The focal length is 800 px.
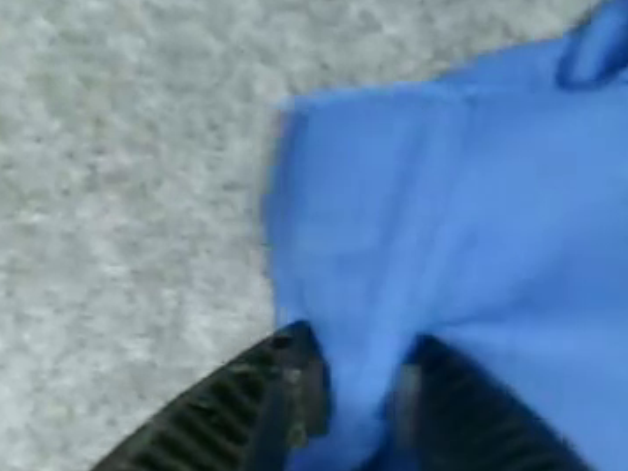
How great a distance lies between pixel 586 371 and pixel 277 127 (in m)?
0.06

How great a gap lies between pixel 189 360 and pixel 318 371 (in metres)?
0.02

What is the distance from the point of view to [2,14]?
10.0 centimetres

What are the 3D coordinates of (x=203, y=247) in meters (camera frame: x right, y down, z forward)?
(-0.015, 0.002, 0.113)

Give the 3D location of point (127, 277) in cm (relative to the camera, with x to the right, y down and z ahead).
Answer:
(-2.6, 0.6, 11.7)

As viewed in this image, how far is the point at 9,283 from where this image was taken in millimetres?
121

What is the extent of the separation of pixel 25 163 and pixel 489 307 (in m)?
0.07

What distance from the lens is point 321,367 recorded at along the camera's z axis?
0.12m

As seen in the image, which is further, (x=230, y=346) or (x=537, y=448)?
(x=230, y=346)

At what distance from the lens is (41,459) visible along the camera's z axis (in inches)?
5.48

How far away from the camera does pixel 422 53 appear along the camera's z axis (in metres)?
0.10

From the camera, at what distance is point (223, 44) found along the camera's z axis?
3.87 inches

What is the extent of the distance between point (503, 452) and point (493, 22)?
0.172ft

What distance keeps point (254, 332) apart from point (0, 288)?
0.04 metres

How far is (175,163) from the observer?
107mm

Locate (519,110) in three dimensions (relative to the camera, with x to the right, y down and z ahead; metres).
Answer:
(0.027, -0.016, 0.102)

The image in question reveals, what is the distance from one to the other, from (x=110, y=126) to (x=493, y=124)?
4.9cm

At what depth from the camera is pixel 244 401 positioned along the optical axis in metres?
0.11

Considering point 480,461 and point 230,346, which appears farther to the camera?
point 230,346

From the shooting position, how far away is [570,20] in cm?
9.1
